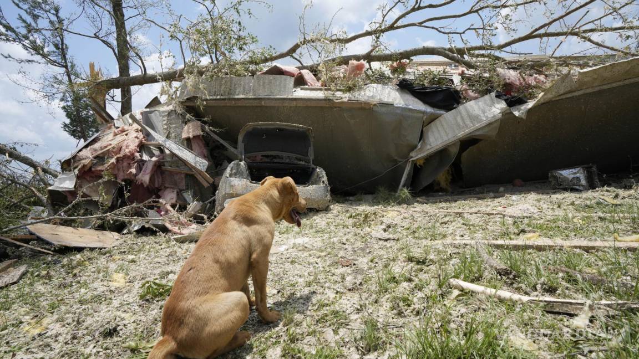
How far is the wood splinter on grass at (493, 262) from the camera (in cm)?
290.8
